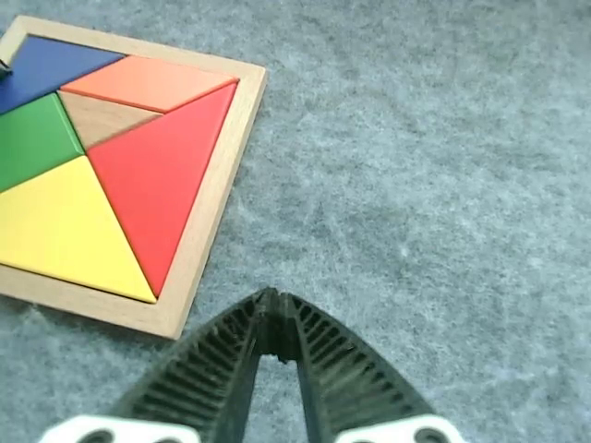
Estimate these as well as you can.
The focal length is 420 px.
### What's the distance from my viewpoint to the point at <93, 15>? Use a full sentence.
Looking through the camera, the point at <93, 15> is about 20.4 cm away.

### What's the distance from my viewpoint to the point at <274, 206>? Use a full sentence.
Looking through the camera, the point at <274, 206> is about 17.0 cm away.

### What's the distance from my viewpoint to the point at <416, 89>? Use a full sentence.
Looking through the camera, the point at <416, 89> is about 19.4 cm away.

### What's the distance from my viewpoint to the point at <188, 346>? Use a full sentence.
Looking through the camera, the point at <188, 346> is about 9.7 cm away.

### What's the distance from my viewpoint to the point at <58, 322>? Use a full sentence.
Looking through the camera, the point at <58, 322> is about 15.1 cm away.

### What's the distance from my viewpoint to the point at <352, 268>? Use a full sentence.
Looking through the camera, the point at <352, 268> is about 16.2 cm away.

